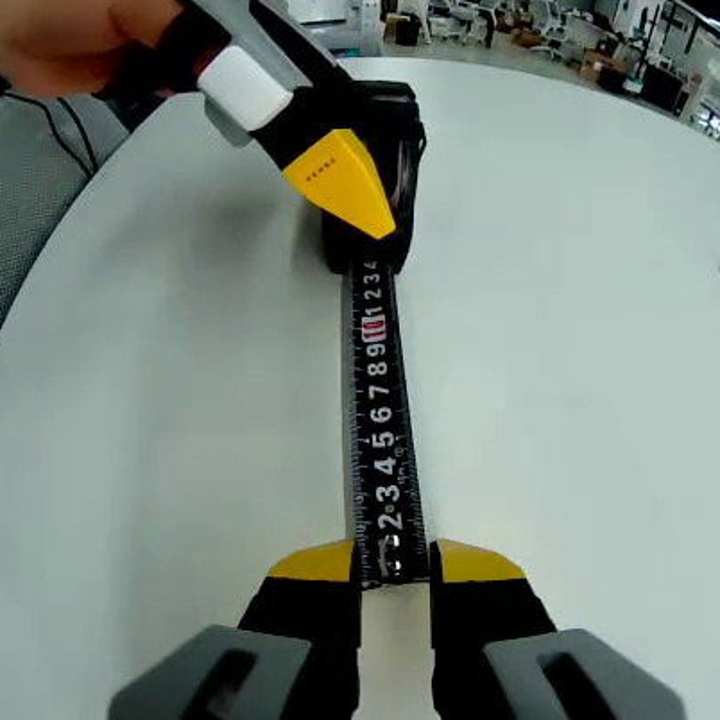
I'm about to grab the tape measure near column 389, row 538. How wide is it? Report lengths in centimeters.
Roughly 2.3 centimeters.
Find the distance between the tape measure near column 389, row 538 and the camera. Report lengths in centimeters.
11.3 centimeters or so.
